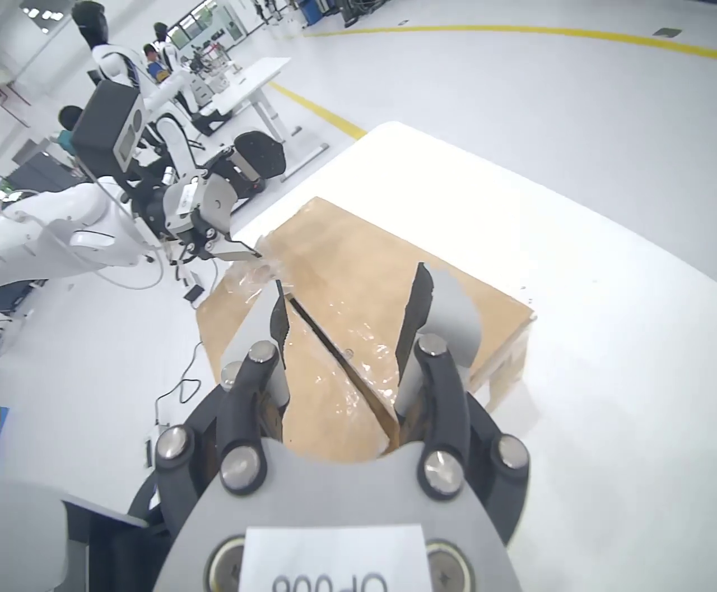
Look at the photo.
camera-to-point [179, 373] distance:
1.51 metres.
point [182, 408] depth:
1.36 metres.
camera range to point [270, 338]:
0.10 metres.
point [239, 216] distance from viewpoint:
2.13 metres.
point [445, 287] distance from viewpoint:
0.10 metres.
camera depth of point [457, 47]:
2.09 metres.
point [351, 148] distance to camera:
0.74 metres.
